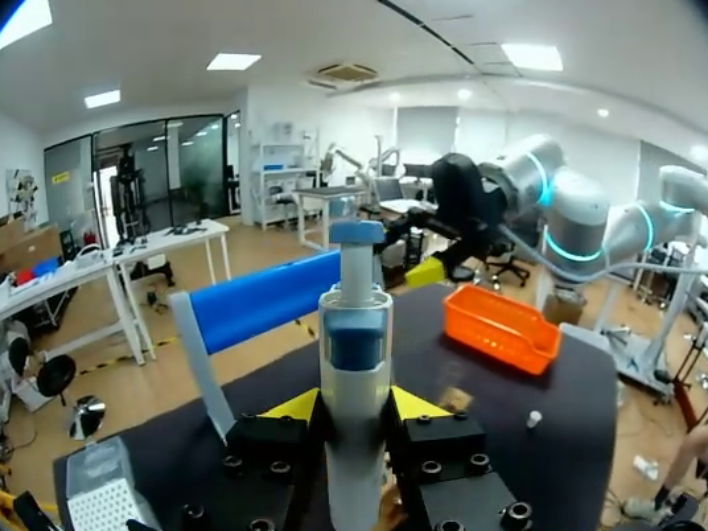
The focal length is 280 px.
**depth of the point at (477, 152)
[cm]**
481.8 cm

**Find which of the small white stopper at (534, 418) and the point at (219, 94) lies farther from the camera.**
the point at (219, 94)

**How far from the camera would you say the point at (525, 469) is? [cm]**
29.3 cm

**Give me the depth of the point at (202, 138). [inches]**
184.4 in

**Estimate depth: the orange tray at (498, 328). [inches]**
21.0 in

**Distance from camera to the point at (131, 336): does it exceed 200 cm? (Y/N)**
N

